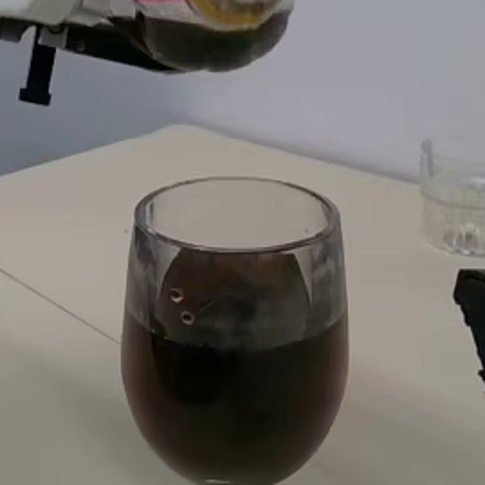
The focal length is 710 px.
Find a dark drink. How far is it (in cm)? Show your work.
Pixel: (235, 419)
Edge pixels: (128, 403), (339, 403)
Span in pixels = 339 − 128 = 211 px
True span ≈ 6.3 cm
Depth = focal length × true span / span in pixels = 710 × 6.3 / 211 = 21.2 cm
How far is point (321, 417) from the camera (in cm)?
20.6
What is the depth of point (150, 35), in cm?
22.3
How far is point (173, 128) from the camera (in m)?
0.899
